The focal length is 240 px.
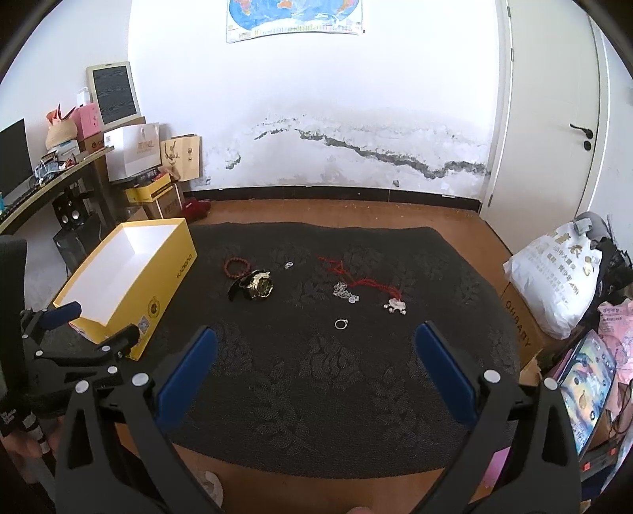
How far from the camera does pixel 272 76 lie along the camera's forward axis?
1.244m

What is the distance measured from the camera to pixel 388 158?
1560mm

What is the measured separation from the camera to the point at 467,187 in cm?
159.7

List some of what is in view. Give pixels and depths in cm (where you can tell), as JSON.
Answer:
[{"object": "white sack", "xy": [554, 277]}, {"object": "desk", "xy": [44, 190]}, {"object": "watch", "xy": [257, 284], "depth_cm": 41.9}, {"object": "white door", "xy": [554, 119]}]

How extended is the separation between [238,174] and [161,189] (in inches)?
23.75

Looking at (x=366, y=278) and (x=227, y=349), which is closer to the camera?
(x=227, y=349)

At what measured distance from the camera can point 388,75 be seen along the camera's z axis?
119.0cm

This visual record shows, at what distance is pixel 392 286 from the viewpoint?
463 mm

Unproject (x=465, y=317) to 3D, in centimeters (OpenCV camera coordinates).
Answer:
(27.9, 11.1, 38.8)

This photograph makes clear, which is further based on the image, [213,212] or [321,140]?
[213,212]

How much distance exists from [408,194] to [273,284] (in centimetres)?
154.1

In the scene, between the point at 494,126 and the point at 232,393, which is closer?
the point at 232,393

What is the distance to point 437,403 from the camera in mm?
272

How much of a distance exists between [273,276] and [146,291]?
0.844 ft

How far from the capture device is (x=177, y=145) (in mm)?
1395

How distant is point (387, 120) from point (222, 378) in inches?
65.50

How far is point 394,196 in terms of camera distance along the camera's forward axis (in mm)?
1717

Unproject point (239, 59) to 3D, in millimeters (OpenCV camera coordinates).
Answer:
(-524, -1340, 1149)
